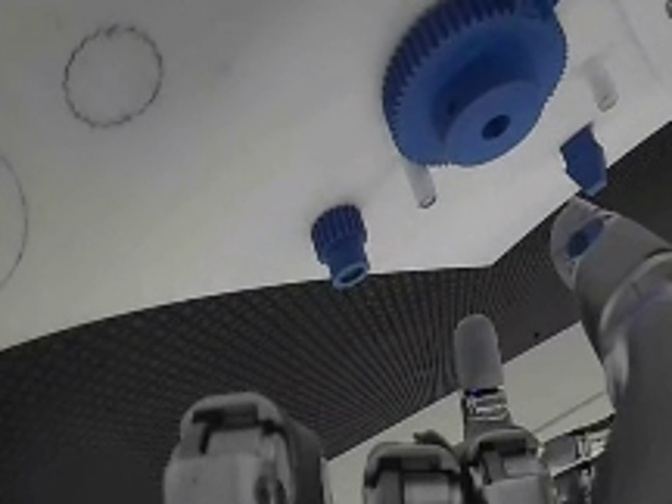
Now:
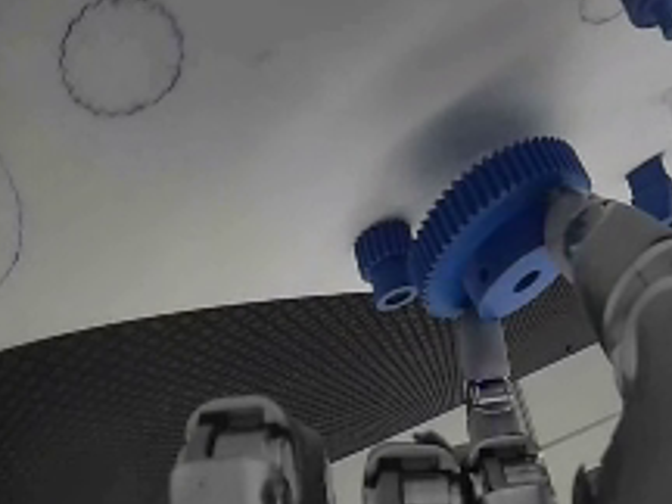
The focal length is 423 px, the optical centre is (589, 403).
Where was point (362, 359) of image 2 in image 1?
[330, 353]
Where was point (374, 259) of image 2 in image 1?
[329, 242]
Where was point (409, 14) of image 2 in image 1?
[341, 24]
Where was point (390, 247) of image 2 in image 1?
[342, 229]
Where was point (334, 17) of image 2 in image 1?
[282, 33]
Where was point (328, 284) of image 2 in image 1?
[291, 273]
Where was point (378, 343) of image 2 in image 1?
[343, 336]
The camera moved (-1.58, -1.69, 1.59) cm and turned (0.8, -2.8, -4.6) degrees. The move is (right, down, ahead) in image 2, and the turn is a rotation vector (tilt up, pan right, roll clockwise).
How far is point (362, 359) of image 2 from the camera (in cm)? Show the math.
Match in image 1: (330, 353)
Lens distortion: too large to triangulate
Estimated depth: about 29.3 cm
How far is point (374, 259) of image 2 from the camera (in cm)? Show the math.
Match in image 1: (329, 242)
Lens distortion: too large to triangulate
Estimated depth: about 13.9 cm
